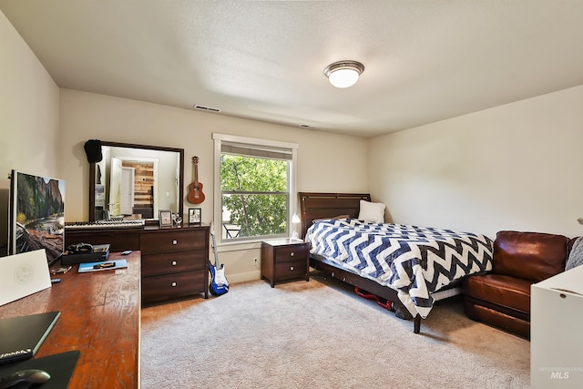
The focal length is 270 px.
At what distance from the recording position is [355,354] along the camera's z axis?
2.11m

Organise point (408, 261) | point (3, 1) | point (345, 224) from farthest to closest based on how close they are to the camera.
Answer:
point (345, 224) > point (408, 261) > point (3, 1)

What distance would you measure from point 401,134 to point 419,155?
1.75 feet

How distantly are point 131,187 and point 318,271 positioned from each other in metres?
2.95

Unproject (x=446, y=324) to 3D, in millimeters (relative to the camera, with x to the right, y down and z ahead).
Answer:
(1514, 1270, 2625)

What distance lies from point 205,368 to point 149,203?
6.75ft

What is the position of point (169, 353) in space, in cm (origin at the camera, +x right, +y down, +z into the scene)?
(-95, 124, 211)

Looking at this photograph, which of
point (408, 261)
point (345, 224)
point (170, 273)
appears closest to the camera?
point (408, 261)

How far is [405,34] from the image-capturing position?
1.86 metres

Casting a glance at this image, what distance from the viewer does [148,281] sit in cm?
287

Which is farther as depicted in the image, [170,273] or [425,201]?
[425,201]

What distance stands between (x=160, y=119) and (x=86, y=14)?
171 centimetres

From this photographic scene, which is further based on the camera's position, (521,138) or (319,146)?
(319,146)

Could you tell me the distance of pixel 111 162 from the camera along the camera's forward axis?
3082 millimetres

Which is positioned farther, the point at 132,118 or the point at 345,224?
the point at 345,224

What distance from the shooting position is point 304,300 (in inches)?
126

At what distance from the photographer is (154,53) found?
215cm

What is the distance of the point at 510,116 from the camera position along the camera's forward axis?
3186mm

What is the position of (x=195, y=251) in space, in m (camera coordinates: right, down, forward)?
(-1.11, 0.66, 3.12)

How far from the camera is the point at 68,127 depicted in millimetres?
2891

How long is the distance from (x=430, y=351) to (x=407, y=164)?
9.83ft

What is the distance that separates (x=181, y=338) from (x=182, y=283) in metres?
0.83

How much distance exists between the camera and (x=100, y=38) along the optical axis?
1961 millimetres
